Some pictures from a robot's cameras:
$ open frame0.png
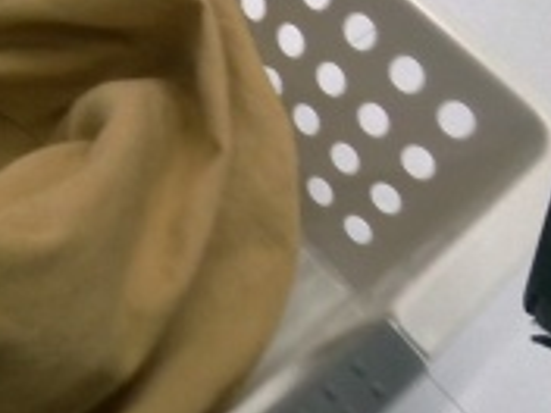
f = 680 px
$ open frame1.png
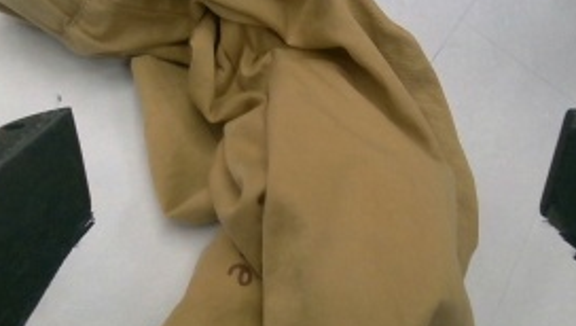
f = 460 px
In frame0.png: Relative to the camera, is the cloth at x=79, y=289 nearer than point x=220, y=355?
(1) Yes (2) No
(1) Yes
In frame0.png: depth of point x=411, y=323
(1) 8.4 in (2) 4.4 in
(2) 4.4 in
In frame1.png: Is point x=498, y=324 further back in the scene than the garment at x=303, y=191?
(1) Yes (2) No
(1) Yes
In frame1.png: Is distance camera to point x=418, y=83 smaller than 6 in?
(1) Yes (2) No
(2) No
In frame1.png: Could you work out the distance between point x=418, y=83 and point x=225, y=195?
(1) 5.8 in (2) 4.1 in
(2) 4.1 in
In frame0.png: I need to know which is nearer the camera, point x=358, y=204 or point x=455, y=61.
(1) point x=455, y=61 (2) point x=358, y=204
(1) point x=455, y=61
